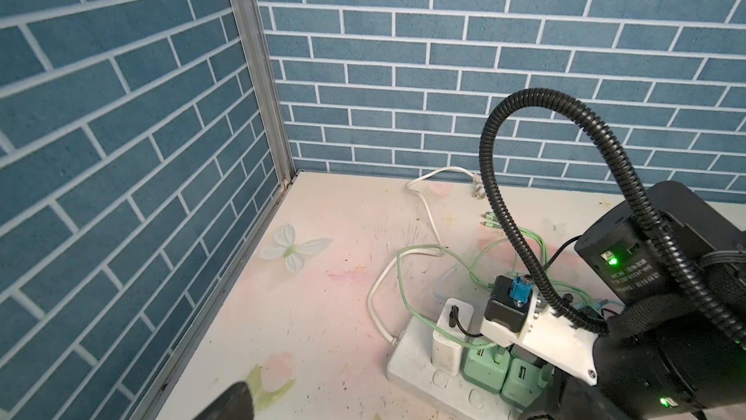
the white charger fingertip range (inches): 10.3
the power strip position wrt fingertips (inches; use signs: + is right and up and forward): (3.2, -9.6, 6.0)
